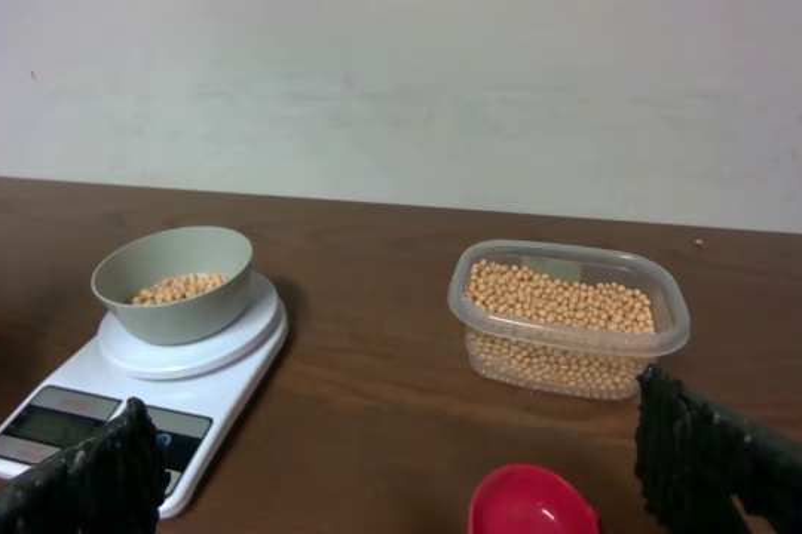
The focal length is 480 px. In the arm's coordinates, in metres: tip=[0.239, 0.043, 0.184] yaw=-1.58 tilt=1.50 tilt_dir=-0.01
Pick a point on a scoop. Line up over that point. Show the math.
Scoop: pixel (525, 503)
Going straight down, the gripper lands: below the picture
Error right in the picture ≈ 0.076 m
Error up in the picture ≈ 0.105 m
Picture right, in the arm's axes = (cos(yaw), sin(yaw)) = (cos(-1.58), sin(-1.58)) = (-0.009, -1.000)
Picture up, in the arm's axes = (-sin(yaw), cos(yaw)) = (1.000, -0.009)
Move = error right × picture right + error up × picture up = 0.076 × (-0.009, -1.000) + 0.105 × (1.000, -0.009) = (0.104, -0.077) m
Goal = tip + move = (0.239, 0.043) + (0.104, -0.077) = (0.343, -0.034) m
Distance to move = √(0.104² + (-0.077)²) = 0.129 m
Lined up before the move (within 0.02 m)? 0.129 ≥ 0.02, so no
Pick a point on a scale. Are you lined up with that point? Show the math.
Scale: pixel (195, 378)
Going straight down, the gripper lands: below the picture
Error right in the picture ≈ -0.140 m
Error up in the picture ≈ 0.199 m
Picture right, in the arm's axes = (cos(yaw), sin(yaw)) = (cos(-1.58), sin(-1.58)) = (-0.009, -1.000)
Picture up, in the arm's axes = (-sin(yaw), cos(yaw)) = (1.000, -0.009)
Move = error right × picture right + error up × picture up = -0.140 × (-0.009, -1.000) + 0.199 × (1.000, -0.009) = (0.200, 0.138) m
Goal = tip + move = (0.239, 0.043) + (0.200, 0.138) = (0.439, 0.181) m
Distance to move = √(0.200² + 0.138²) = 0.243 m
Lined up (within 0.02 m)? 0.243 ≥ 0.02, so no
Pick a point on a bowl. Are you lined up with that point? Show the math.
Bowl: pixel (195, 249)
Going straight down, the gripper lands: below the picture
Error right in the picture ≈ -0.170 m
Error up in the picture ≈ 0.310 m
Picture right, in the arm's axes = (cos(yaw), sin(yaw)) = (cos(-1.58), sin(-1.58)) = (-0.009, -1.000)
Picture up, in the arm's axes = (-sin(yaw), cos(yaw)) = (1.000, -0.009)
Move = error right × picture right + error up × picture up = -0.170 × (-0.009, -1.000) + 0.310 × (1.000, -0.009) = (0.312, 0.167) m
Goal = tip + move = (0.239, 0.043) + (0.312, 0.167) = (0.551, 0.210) m
Distance to move = √(0.312² + 0.167²) = 0.354 m
Lined up (within 0.02 m)? 0.354 ≥ 0.02, so no
